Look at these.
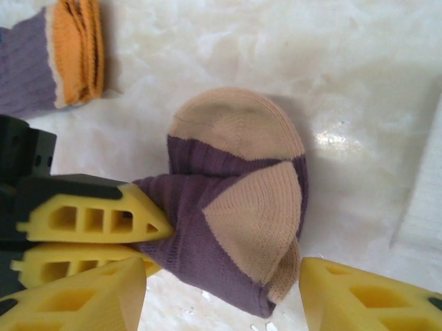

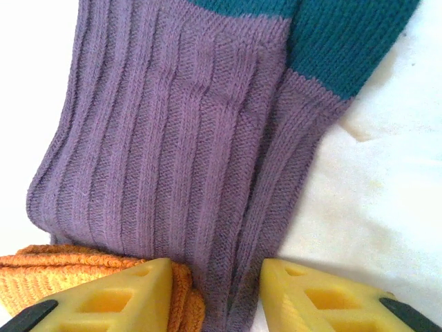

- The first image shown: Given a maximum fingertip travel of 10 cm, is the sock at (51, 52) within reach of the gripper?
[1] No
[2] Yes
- 1
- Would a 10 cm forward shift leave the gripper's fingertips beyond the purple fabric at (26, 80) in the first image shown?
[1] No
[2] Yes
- 1
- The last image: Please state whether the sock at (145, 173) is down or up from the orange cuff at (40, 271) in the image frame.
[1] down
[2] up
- 2
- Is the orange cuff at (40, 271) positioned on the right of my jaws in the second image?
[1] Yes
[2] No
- 2
